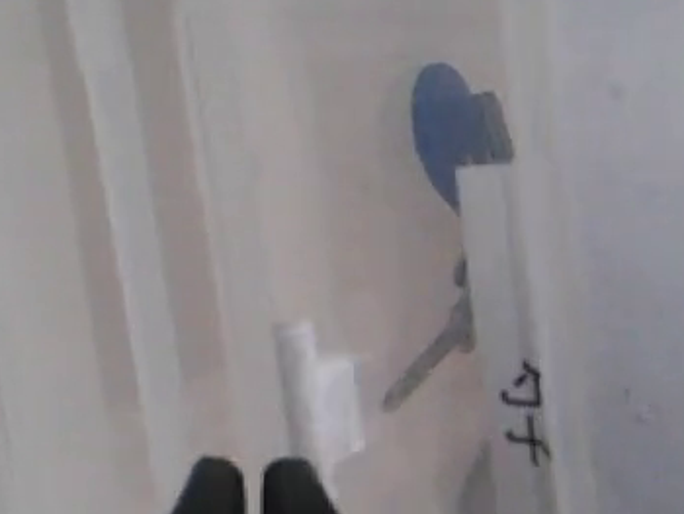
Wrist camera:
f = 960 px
(1) What is the distance between the camera and the spot at pixel (638,235)? In inches, please. No need to be exact. Reply in plain English.
Solution: Relative to the camera, the spot at pixel (638,235) sits at a depth of 4 inches.
(2) What is the distance between the camera and the spot at pixel (550,214)? In inches, please. No need to be exact. Reply in plain English.
Solution: Relative to the camera, the spot at pixel (550,214) sits at a depth of 5 inches.
(3) What is the distance between the camera and the spot at pixel (620,323)? In inches, please. No need to be exact. Reply in plain English.
Solution: Relative to the camera, the spot at pixel (620,323) sits at a depth of 5 inches.
(4) What is the distance between the camera and the spot at pixel (542,18)? In inches, please. No need to be exact. Reply in plain English.
Solution: Relative to the camera, the spot at pixel (542,18) sits at a depth of 4 inches.
(5) What is the distance between the camera and the spot at pixel (317,509)? In inches, please. No need to be exact. Reply in plain English.
Solution: Relative to the camera, the spot at pixel (317,509) sits at a depth of 4 inches.
(6) What is the distance between the camera and the spot at pixel (585,110)? In inches, please. No need to be exact. Reply in plain English.
Solution: Relative to the camera, the spot at pixel (585,110) sits at a depth of 4 inches.
(7) Find the real distance, not the image one, between the spot at pixel (542,18) and the spot at pixel (638,235). In inches, please. No need to be exact. Reply in plain English.
Solution: In the real scene, the spot at pixel (542,18) and the spot at pixel (638,235) are separated by 1 inch, point to point.
